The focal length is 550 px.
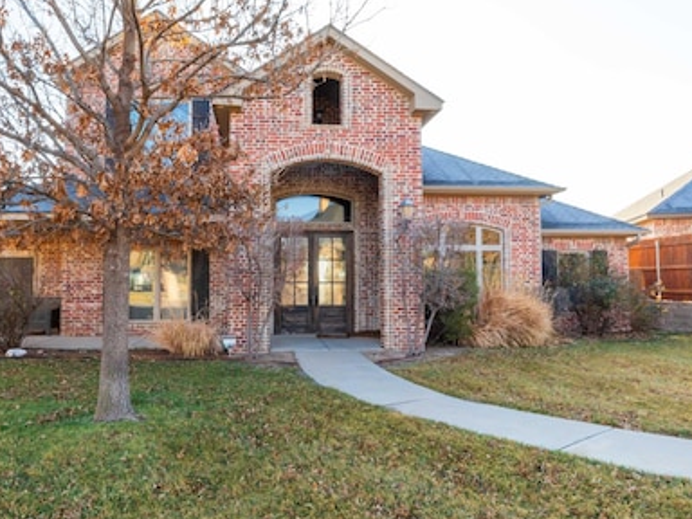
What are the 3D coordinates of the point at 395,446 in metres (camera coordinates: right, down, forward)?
(0.42, 1.65, 4.93)

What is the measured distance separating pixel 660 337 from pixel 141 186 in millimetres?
12593

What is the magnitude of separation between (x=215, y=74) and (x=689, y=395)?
6.81 meters

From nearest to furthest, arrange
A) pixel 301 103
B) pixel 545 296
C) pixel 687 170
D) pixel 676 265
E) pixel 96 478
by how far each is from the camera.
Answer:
pixel 96 478
pixel 301 103
pixel 545 296
pixel 676 265
pixel 687 170

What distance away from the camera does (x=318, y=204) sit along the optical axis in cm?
1309

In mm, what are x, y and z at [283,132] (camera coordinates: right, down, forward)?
(-1224, -2435, 10408)

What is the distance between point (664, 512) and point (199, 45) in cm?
565

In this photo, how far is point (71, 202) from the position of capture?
4.97m

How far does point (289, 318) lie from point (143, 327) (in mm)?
3318

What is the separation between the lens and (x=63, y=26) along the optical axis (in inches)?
205

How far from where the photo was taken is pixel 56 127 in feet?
16.8

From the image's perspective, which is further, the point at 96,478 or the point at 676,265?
the point at 676,265

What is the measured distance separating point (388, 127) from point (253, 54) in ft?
17.7

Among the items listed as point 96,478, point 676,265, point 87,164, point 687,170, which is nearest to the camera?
point 96,478

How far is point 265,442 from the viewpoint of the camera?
4.95 meters

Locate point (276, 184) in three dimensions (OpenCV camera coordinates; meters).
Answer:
(-1.44, -1.52, 11.01)

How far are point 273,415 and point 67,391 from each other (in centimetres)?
291

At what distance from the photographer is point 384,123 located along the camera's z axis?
1078 cm

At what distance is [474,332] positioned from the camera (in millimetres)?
11199

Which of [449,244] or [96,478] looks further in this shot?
[449,244]

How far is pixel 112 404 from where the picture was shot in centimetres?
538

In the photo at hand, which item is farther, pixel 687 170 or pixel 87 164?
pixel 687 170

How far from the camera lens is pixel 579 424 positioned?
5752mm
